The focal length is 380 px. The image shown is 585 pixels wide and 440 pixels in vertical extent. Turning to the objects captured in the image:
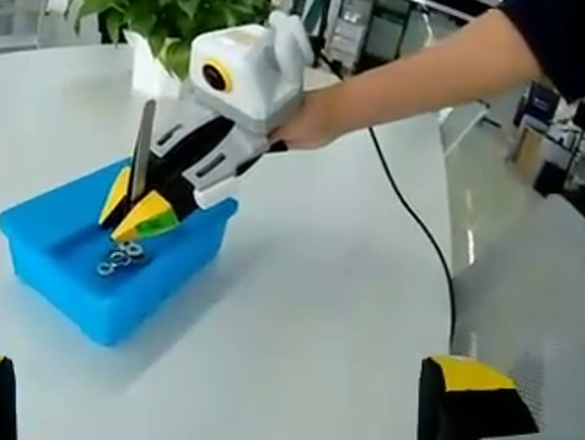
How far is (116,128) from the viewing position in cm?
50.6

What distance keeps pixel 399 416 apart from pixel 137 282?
0.681ft

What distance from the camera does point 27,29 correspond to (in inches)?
72.46

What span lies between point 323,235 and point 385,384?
197 mm

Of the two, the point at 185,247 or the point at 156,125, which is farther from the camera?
the point at 156,125

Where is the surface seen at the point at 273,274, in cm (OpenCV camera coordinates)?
(-1.6, 4.9, 33.9)

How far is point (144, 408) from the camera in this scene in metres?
0.190

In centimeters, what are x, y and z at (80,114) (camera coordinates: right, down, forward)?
(-33.8, -17.1, 51.7)

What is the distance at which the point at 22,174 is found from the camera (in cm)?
33.3

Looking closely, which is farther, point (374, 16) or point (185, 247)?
point (374, 16)

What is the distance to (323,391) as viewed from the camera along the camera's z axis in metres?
0.245

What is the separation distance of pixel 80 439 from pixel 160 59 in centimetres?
65.3

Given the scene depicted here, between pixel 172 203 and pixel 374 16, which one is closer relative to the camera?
pixel 172 203

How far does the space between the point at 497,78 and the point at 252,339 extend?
0.986 feet

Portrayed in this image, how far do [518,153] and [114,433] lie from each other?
5836 mm

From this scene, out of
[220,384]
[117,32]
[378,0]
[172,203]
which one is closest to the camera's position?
[220,384]

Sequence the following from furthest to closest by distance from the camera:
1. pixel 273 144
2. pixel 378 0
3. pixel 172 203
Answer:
pixel 378 0, pixel 273 144, pixel 172 203

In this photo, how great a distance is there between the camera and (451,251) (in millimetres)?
485

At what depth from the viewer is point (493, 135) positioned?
5.224 m

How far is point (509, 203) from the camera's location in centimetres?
370.7

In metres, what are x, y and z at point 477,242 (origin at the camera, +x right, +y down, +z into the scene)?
(1.426, 0.185, 2.611)

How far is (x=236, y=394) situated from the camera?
22.1 centimetres

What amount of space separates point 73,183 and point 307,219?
26.6cm
